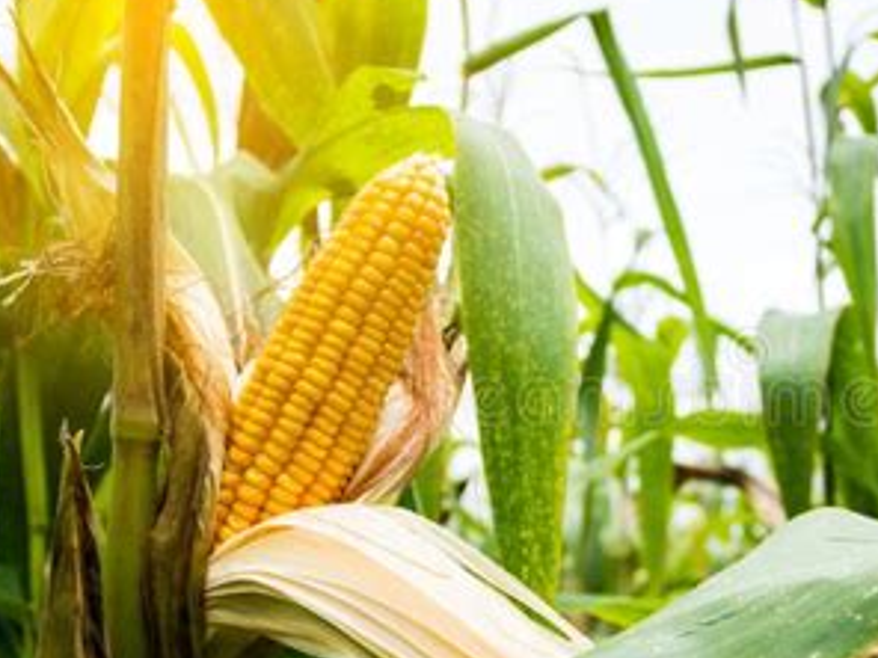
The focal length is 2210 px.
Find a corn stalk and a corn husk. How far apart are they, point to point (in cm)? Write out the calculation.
Corn stalk: at (140, 342), depth: about 86.9 cm
Corn husk: at (381, 606), depth: about 83.3 cm
Gap across the image: about 14.0 cm
Depth gap = 86.9 - 83.3 = 3.6 cm
Total distance = sqrt(gap across the image^2 + depth gap^2) = sqrt(14.0^2 + 3.6^2) = 14.5 cm
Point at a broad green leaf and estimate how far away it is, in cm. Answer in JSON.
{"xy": [520, 345], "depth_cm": 95.7}
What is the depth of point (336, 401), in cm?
96.1
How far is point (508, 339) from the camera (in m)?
0.95
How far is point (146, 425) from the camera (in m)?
0.87
